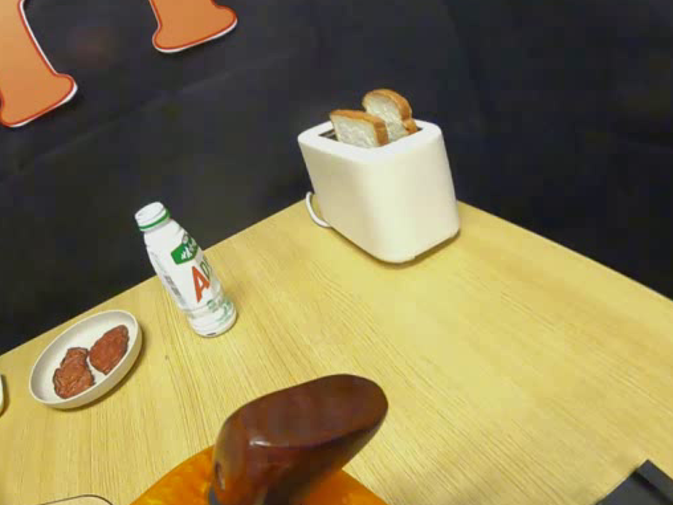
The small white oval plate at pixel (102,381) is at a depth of 44.2 centimetres.
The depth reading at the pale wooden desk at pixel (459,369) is 35.9 centimetres.
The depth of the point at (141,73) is 62.6 centimetres.
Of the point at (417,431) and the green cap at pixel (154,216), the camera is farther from the green cap at pixel (154,216).
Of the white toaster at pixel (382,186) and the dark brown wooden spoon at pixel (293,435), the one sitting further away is the white toaster.
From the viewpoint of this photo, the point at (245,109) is 74.0 centimetres away.
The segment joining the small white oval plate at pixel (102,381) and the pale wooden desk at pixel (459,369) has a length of 40.8 centimetres.
